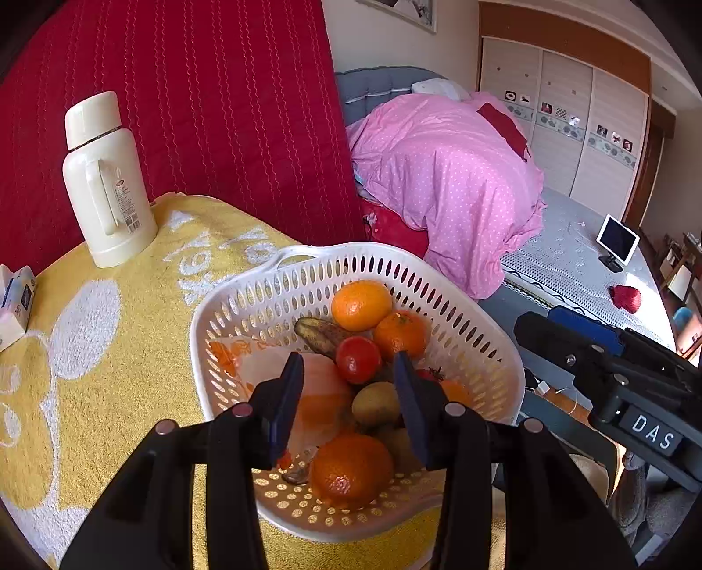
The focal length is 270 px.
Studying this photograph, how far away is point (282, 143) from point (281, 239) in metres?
0.664

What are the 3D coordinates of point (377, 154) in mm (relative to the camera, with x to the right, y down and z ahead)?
(137, -619, 1128)

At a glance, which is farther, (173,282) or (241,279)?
(173,282)

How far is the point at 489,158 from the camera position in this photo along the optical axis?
823 millimetres

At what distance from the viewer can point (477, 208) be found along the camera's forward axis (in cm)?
84.6

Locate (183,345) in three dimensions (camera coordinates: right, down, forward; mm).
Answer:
(-146, 50, 204)

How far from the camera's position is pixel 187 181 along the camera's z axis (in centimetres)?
65.1

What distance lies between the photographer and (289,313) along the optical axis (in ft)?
0.652

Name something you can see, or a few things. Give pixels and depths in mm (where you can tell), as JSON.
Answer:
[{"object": "red tomato", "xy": [358, 360], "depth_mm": 153}, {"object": "dark banana", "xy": [316, 336], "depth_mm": 187}, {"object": "white perforated basket", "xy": [246, 303], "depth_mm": 174}, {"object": "cream thermos", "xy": [105, 184]}, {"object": "tissue pack", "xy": [16, 303]}, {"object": "towel-covered table", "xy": [110, 351]}]

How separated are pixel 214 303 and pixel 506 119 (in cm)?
209.6

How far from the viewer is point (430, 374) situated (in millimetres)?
176

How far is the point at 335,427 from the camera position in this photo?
0.432 ft

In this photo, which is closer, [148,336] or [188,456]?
[188,456]

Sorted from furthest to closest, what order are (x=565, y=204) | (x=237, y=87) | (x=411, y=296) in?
(x=565, y=204)
(x=237, y=87)
(x=411, y=296)

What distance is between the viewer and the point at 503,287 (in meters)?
0.899

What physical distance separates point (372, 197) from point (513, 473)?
48.50 inches

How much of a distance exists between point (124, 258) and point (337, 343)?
1.106 feet

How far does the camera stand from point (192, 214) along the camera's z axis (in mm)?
375
